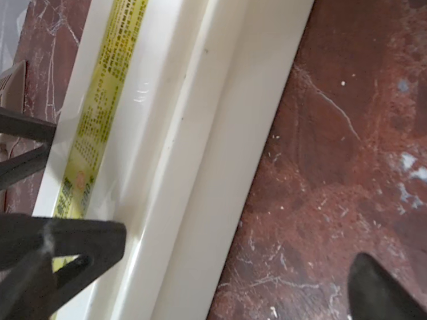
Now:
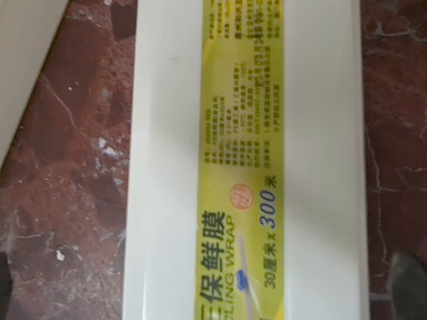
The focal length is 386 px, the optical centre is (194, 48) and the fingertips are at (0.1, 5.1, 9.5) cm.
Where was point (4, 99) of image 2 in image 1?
[260, 98]
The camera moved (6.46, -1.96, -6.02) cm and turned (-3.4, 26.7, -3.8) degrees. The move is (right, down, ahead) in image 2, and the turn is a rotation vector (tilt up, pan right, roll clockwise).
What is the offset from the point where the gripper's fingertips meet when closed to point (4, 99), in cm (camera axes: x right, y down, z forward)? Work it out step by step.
In image 1: (260, 98)
Lens distortion: small
Without the rotation = (260, 98) rotated by (3.4, -26.7, 3.8) degrees = (73, 74)
Shift in x = 73 - 4 = 69 px
Pixels from centre = 73 - 194 = -121 px
Depth = (focal length * move right - pixels from centre * move ahead) / shift = (386 * 6.46 - (-121) * (-6.02)) / 69 = (2493.56 - 728.42) / 69 = 1765.14 / 69 = 25.6 cm
Right of the camera: about -12.6 cm
Down from the camera: about 3.1 cm
From the fingertips = (right, down, depth) - fingertips = (-12.6, 3.1, 25.6) - (0.1, 5.1, 9.5) = (-12.7, -2.0, 16.1) cm
Between the fingers? no
